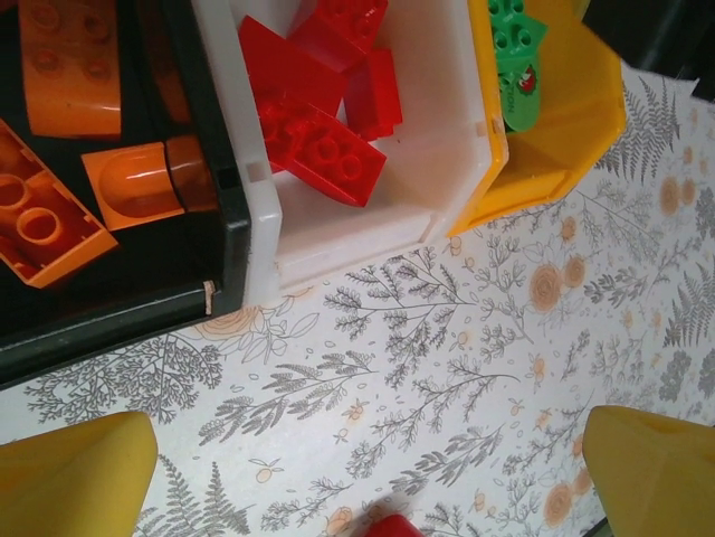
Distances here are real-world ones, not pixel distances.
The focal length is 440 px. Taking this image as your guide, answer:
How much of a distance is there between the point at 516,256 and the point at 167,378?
0.26 metres

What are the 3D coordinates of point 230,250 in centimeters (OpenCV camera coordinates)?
(-4.7, -0.7, 15.6)

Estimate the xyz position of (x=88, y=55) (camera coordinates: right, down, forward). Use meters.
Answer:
(-0.107, -0.084, 0.168)

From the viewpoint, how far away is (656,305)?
45.7 centimetres

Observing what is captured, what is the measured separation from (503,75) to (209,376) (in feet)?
0.74

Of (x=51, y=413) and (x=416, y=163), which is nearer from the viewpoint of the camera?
(x=51, y=413)

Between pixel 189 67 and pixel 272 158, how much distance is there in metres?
0.07

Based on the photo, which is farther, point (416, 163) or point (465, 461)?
point (465, 461)

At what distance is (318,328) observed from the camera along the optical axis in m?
0.26

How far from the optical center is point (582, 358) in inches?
15.50

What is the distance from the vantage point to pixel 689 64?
0.16m

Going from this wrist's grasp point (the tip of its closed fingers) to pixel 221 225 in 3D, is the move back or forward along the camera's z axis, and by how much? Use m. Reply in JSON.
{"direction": "forward", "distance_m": 0.054}

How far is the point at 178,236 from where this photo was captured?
0.681ft

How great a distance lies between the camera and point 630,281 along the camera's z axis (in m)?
0.43

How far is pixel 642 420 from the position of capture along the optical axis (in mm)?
81

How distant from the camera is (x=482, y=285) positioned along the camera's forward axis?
32.1 centimetres

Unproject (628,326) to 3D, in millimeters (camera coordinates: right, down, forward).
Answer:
(266, 57, 430)

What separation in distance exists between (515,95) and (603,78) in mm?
50

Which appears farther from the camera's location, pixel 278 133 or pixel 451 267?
pixel 451 267

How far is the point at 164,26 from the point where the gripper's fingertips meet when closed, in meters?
0.13

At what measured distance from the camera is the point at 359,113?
0.24m

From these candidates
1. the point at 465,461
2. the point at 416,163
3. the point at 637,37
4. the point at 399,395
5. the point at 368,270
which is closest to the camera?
the point at 637,37

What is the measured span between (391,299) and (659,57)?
180mm

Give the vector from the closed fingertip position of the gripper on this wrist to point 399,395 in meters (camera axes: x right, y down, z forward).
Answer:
(0.023, 0.049, 0.195)

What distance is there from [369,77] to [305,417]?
191mm

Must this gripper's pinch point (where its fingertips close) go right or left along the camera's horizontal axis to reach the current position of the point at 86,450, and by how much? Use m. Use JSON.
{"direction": "left", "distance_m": 0.049}

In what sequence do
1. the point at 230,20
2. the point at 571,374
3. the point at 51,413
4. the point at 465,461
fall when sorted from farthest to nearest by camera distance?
the point at 571,374
the point at 465,461
the point at 51,413
the point at 230,20
